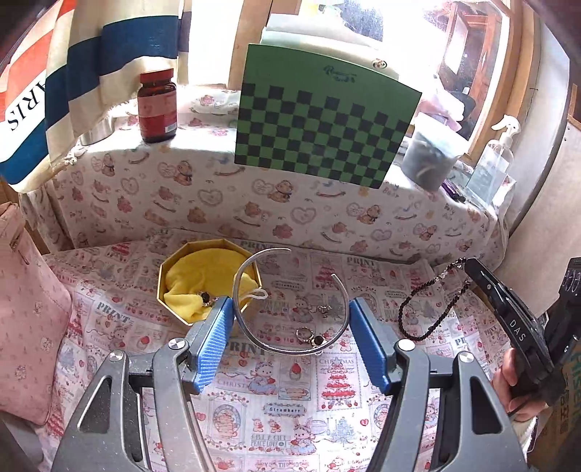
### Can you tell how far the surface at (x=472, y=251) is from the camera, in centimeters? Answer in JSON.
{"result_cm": 36.1}

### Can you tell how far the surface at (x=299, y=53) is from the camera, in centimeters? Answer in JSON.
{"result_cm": 14.2}

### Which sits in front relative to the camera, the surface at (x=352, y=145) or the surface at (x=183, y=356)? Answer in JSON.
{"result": "surface at (x=183, y=356)"}

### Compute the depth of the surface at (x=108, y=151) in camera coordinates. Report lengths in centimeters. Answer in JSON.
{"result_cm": 22.1}

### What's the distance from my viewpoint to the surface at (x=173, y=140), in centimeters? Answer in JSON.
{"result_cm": 25.0}

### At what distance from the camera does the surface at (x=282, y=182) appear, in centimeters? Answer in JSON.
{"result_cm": 27.2}

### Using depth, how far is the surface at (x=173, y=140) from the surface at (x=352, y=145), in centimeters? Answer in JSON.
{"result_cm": 22.8}

